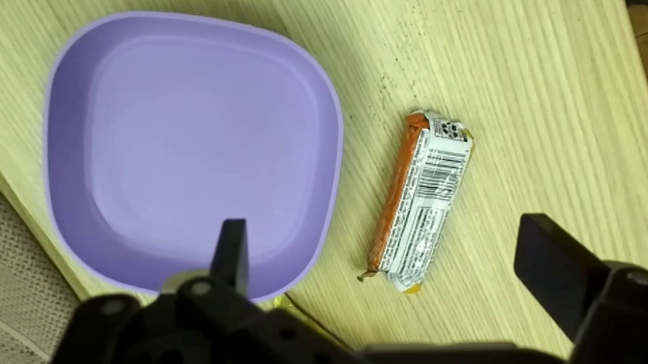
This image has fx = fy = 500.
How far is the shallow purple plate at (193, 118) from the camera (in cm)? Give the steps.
Physical span ~ 18.4 cm
Opposite edges: (44, 144), (339, 165)
Span in pixels = sqrt((339 - 44)**2 + (165 - 144)**2) = 296 px
Distance = focal length * physical span / span in pixels = 500 * 18.4 / 296 = 31.1 cm
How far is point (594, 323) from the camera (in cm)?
9.0
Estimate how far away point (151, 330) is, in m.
0.106
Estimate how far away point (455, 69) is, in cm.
31.9
